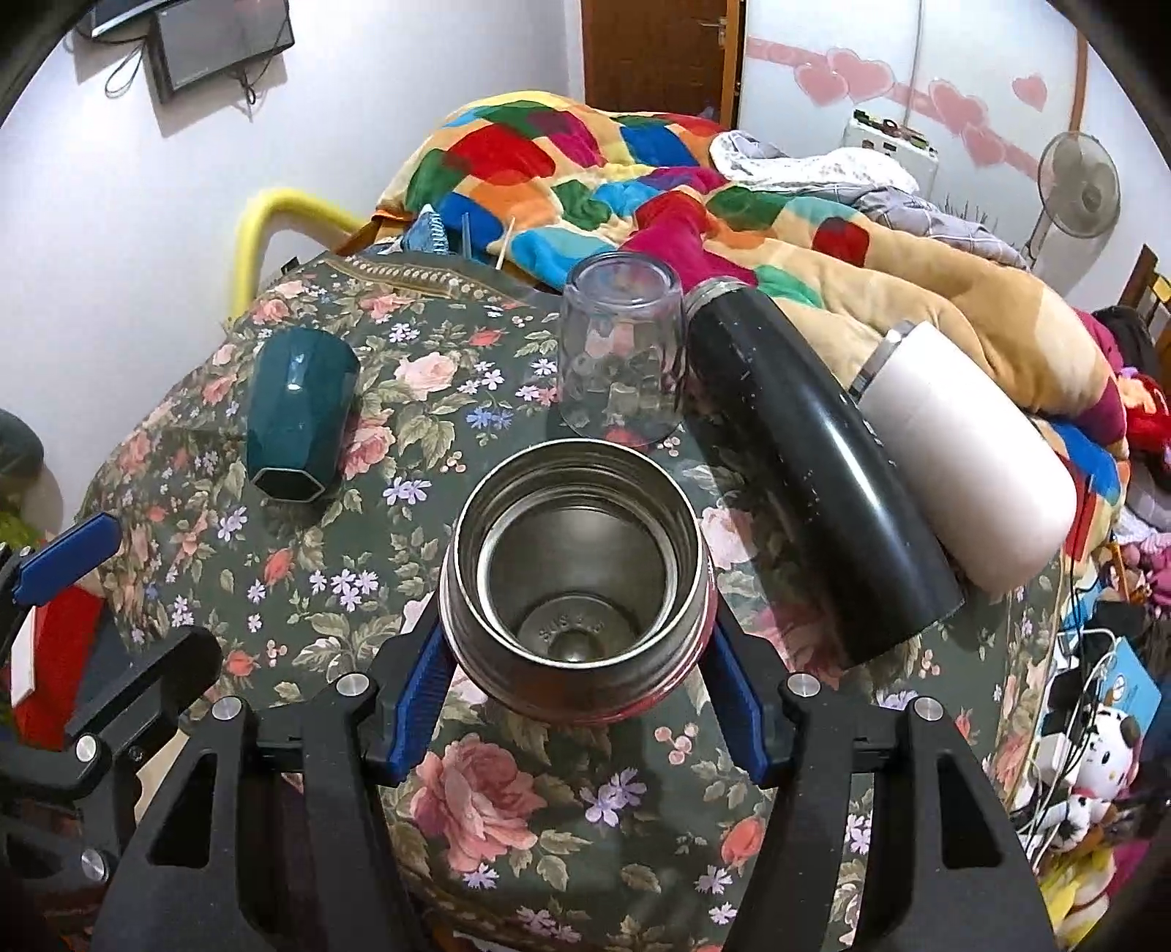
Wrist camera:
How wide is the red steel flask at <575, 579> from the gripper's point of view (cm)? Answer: Around 6.0 cm, I'd say.
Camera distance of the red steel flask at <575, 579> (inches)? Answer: I'd estimate 4.4 in.
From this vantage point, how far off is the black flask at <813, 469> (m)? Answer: Estimated at 0.166 m.
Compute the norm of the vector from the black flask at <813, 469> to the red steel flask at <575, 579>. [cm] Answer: Looks like 11.6 cm.
